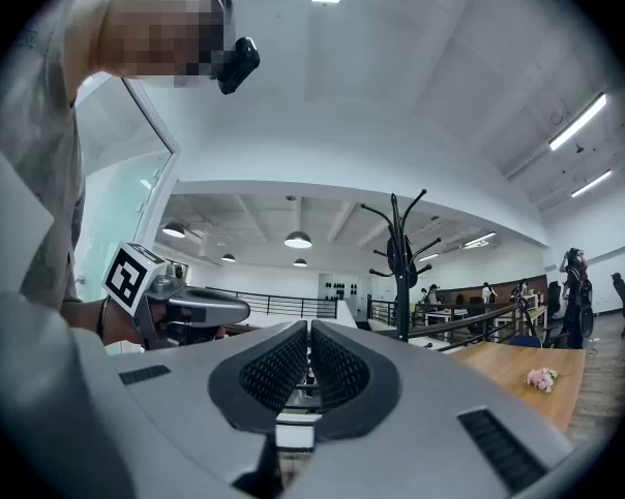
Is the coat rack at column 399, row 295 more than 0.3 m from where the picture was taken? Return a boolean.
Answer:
true
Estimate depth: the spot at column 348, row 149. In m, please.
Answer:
around 1.39 m
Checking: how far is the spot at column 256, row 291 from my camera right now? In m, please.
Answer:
around 6.04 m
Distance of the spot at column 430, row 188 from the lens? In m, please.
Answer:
around 1.37 m
